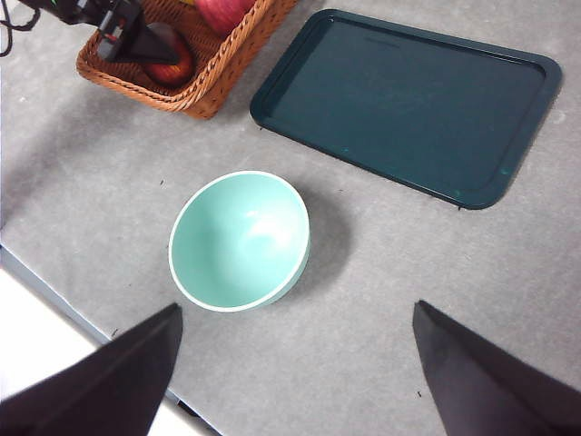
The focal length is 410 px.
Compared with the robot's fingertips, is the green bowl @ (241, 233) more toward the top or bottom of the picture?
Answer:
Top.
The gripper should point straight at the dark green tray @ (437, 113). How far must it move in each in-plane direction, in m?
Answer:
Right by 0.129 meters, up by 0.024 meters.
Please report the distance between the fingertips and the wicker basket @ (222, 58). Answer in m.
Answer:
0.344 meters.
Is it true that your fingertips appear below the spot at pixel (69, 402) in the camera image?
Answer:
No.
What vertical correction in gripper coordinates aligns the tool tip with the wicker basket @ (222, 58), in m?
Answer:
Up by 0.071 meters.
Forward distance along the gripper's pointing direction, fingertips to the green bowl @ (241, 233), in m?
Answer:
0.248 meters.
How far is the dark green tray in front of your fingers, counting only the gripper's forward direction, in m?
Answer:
0.286 meters.
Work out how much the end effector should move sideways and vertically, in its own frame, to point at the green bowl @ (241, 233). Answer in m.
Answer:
Left by 0.054 meters, down by 0.082 meters.
